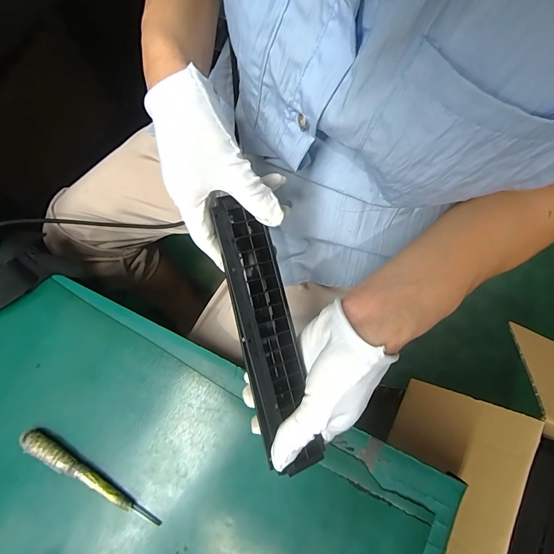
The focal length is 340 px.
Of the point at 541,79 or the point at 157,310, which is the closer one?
the point at 541,79

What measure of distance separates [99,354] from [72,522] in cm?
15.9

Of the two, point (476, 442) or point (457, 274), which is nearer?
point (457, 274)

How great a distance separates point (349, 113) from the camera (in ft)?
0.661

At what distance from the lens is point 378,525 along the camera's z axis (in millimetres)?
318

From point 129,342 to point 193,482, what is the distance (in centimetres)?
15.6

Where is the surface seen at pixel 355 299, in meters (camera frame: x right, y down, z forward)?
(0.057, 0.017, 0.246)

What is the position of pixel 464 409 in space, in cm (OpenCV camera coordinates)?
(26.0, 18.4, 47.0)

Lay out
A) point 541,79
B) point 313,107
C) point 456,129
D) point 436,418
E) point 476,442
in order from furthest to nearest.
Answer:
point 436,418, point 476,442, point 313,107, point 456,129, point 541,79

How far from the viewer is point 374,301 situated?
0.785ft

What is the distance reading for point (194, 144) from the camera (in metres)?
0.234

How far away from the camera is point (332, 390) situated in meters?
0.225

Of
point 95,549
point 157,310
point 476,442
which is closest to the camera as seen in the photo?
point 95,549

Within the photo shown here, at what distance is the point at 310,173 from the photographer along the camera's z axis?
32.1cm

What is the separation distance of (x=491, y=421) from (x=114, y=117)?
114.7 centimetres

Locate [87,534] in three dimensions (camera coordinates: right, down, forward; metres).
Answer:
(-0.182, 0.247, 0.325)

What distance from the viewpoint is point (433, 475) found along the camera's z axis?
1.074 ft

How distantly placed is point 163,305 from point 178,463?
44.8 centimetres

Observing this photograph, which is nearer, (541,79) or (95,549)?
(541,79)

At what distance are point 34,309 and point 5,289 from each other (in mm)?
34

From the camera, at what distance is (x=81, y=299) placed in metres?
0.375

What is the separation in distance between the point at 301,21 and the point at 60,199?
18.16 inches

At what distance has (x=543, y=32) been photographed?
0.137 metres
